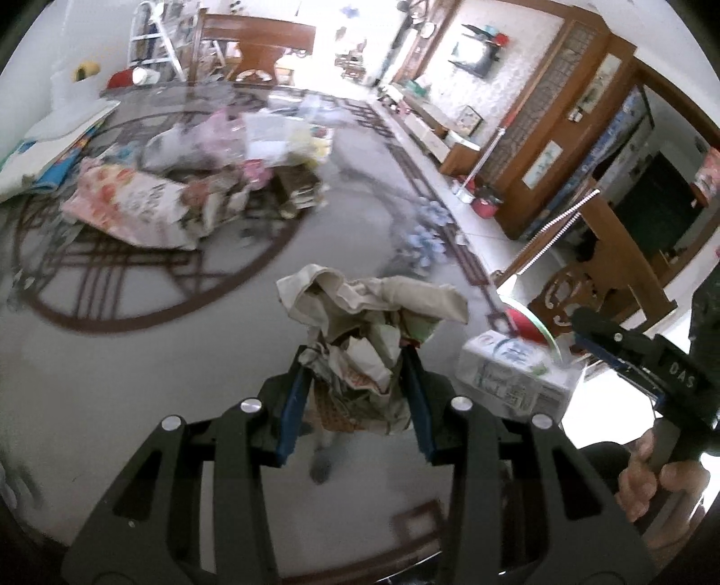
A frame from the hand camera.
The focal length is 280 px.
1. Is the spot at (338,175) more than 8 in from where the picture was taken?
A) Yes
B) No
A)
2. Of the spot at (362,52) and the spot at (182,318), which has the smaller depth?
A) the spot at (182,318)
B) the spot at (362,52)
A)
3. Which is further off, the spot at (444,426) or the spot at (564,111)?
A) the spot at (444,426)
B) the spot at (564,111)
B)
4. Tell me if the spot at (339,50) is beyond 250 in from the camera.
A) No
B) Yes
A)
5. How far is the spot at (206,222) from where the picture was taken?
A) 8.4 in
B) 6.0 in
A)
6. distance the spot at (182,318) and the spot at (564,111)
A) 104.1 in
B) 445.7 in
C) 922.3 in
D) 215.4 in
A)
